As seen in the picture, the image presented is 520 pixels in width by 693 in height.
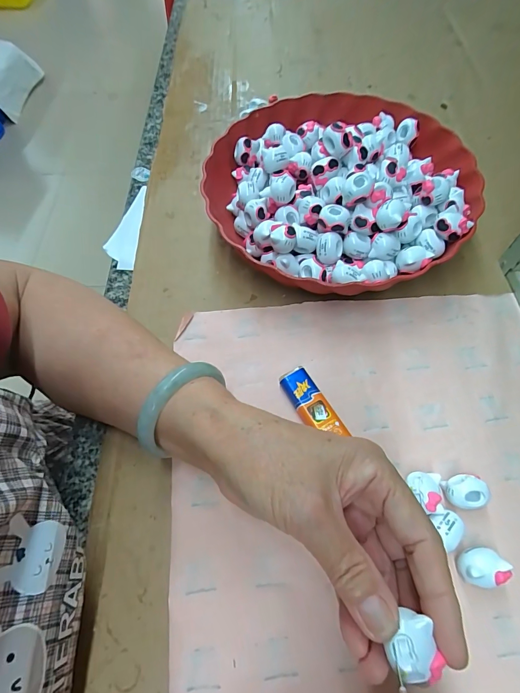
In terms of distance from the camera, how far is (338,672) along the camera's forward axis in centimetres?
20.0

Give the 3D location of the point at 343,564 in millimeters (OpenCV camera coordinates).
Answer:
(35, 93, 150)

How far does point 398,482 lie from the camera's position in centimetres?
16.8

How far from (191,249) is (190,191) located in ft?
0.263

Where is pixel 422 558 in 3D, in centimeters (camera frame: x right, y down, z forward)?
(7.1, 9.3, 15.5)

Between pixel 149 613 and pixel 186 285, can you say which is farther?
pixel 186 285

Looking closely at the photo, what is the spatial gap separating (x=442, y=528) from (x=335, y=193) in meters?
0.257

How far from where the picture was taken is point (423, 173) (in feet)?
1.030

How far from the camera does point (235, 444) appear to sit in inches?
6.92

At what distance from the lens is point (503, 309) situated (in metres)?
0.302

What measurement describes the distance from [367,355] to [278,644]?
0.661 feet

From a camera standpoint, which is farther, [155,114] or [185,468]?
[155,114]

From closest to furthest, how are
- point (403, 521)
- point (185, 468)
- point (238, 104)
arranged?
point (403, 521)
point (185, 468)
point (238, 104)

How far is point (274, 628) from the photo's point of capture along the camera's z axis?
8.24 inches

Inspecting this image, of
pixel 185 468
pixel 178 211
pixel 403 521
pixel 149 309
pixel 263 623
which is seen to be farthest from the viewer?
pixel 178 211

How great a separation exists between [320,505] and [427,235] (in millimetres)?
245

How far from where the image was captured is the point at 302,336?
0.977 ft

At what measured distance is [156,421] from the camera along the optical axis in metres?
0.206

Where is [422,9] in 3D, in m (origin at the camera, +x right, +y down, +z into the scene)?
(0.276, -0.571, 0.595)

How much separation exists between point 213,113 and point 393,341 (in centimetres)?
36.8

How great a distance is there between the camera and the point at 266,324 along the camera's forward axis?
30.5cm

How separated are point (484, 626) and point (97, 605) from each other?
0.773 ft

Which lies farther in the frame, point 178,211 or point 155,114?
point 155,114
